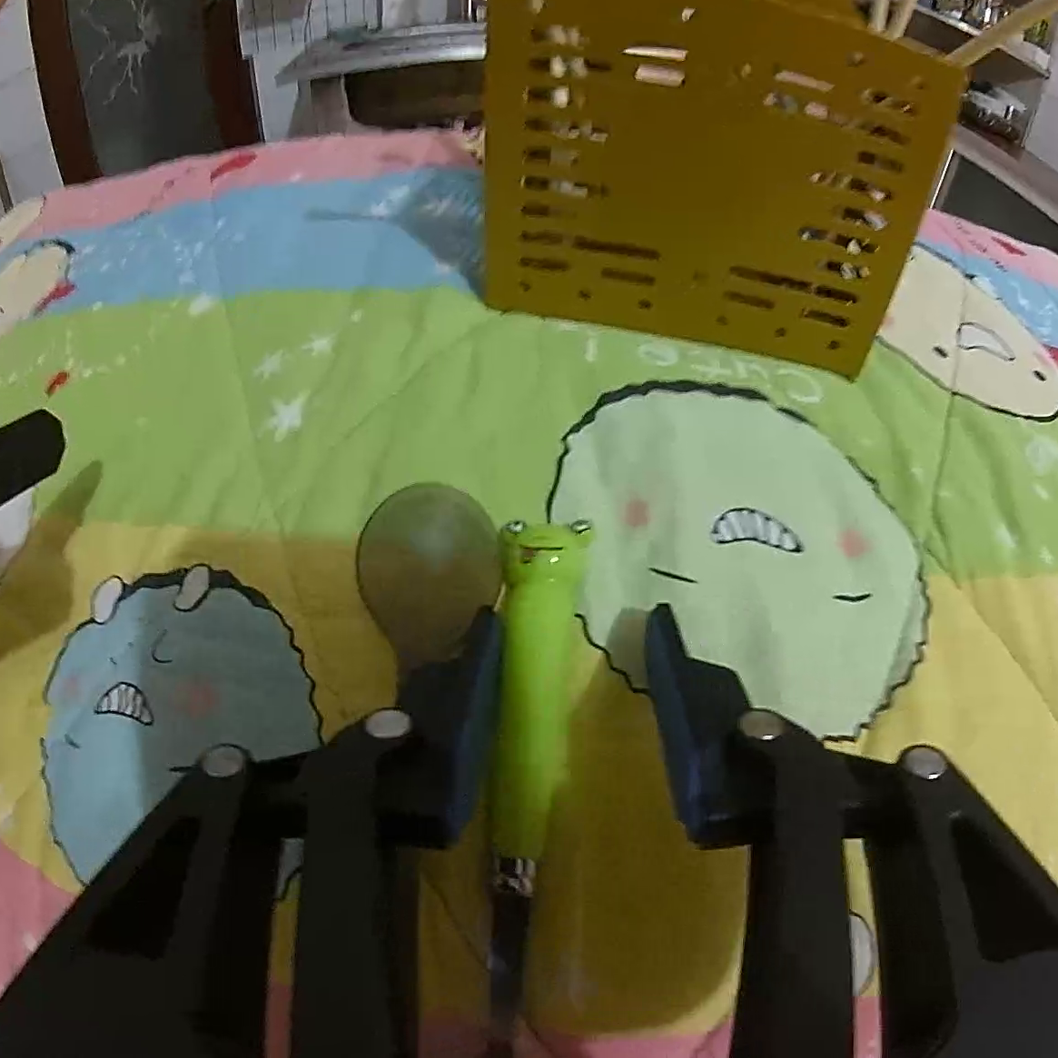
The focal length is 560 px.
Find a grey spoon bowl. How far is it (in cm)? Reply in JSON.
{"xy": [425, 578], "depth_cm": 12.8}
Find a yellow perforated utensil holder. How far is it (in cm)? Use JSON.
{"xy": [716, 178], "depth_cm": 15.5}
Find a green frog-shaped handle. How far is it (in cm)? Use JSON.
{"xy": [538, 659], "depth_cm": 11.3}
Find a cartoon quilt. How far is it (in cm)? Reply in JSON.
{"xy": [1024, 605], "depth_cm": 13.1}
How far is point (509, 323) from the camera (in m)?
0.20
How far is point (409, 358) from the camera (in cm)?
18.2
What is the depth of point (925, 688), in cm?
11.8
